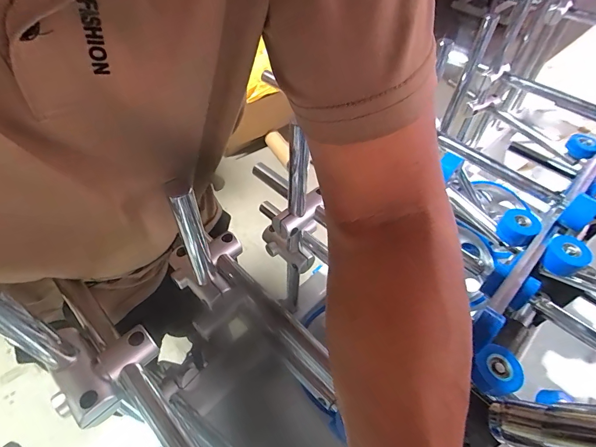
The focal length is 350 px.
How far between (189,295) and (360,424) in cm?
39.9

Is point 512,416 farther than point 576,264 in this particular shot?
No

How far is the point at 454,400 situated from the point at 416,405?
25 millimetres

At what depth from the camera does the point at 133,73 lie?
163mm

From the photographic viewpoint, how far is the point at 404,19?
0.15 metres

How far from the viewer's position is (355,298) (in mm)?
208

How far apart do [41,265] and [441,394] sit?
0.29 metres

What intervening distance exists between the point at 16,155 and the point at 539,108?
145.6cm

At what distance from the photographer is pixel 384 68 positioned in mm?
158

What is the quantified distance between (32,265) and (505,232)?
565mm

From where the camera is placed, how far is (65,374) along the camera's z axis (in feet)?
0.93

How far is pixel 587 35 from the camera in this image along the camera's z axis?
1.17 m

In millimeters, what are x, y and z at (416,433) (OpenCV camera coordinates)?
(62, 110, 184)

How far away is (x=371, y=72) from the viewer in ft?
0.52

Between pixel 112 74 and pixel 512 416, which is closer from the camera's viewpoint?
pixel 112 74

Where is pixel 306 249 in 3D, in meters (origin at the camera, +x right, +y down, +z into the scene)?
(0.011, 0.037, 0.503)

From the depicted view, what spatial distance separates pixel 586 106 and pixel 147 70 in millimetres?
833

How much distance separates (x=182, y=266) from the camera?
0.39 metres

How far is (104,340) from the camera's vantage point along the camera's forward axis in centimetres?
30.8

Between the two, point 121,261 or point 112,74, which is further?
point 121,261

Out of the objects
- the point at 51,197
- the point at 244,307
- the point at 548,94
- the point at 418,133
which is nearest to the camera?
the point at 418,133

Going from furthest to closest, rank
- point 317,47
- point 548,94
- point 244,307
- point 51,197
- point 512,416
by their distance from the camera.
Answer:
point 548,94 → point 244,307 → point 512,416 → point 51,197 → point 317,47

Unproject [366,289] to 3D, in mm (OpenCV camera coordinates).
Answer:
(40, 39, 204)
